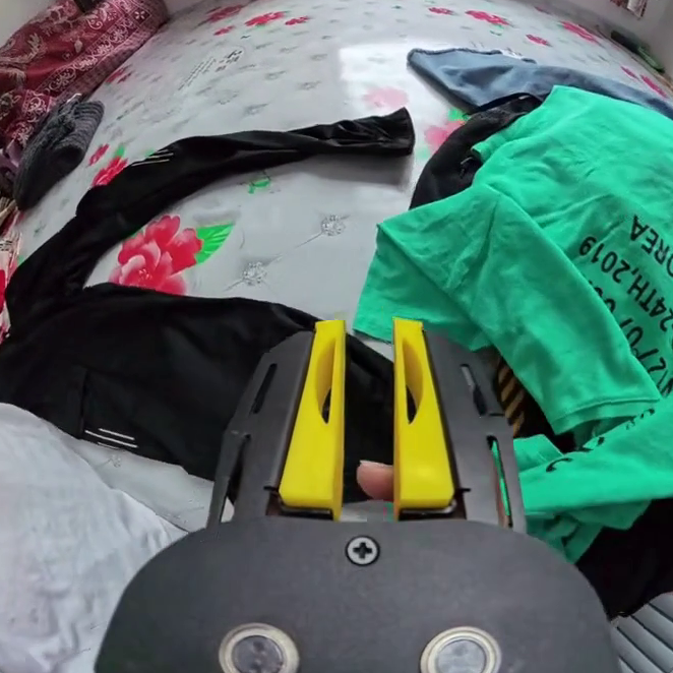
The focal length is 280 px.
Q: Am I right that pixel (412, 126) is closer to the camera than pixel (536, 305), or not? Return a boolean.
A: false
Q: Tell me how far into the scene pixel (227, 351) sits, measured from the camera.
A: 36.3 centimeters
Q: From this vantage point, how far off is pixel (606, 328)?
A: 18.8 centimeters
